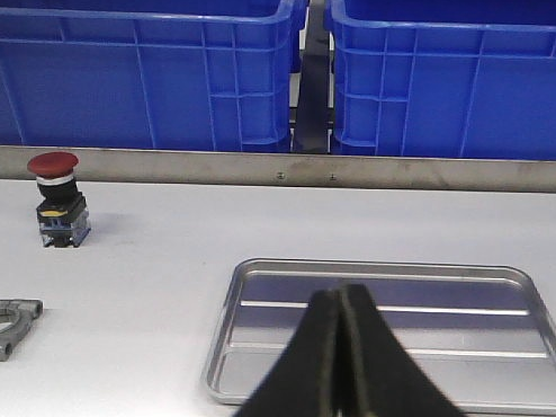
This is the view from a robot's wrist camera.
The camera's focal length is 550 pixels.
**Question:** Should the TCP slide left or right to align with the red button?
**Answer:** left

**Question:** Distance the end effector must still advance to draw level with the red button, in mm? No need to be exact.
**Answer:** about 333 mm

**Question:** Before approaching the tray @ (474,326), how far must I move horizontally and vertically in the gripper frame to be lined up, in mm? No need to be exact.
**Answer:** 100 mm right, then 170 mm down

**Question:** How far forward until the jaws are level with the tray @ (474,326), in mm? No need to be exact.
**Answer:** about 242 mm

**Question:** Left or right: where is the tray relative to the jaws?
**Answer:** right

